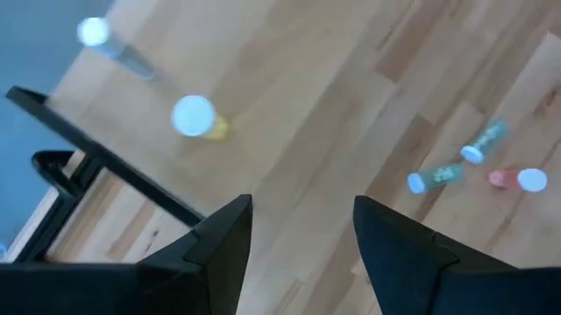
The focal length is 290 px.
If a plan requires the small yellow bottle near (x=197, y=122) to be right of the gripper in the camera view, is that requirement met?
No
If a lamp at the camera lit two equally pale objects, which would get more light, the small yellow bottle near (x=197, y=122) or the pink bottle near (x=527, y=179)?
The small yellow bottle
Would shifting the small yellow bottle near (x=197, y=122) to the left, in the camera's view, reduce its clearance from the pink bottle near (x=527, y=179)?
No
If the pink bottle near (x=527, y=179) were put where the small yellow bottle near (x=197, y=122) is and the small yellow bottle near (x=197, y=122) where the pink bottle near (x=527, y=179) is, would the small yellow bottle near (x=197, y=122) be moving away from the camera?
Yes
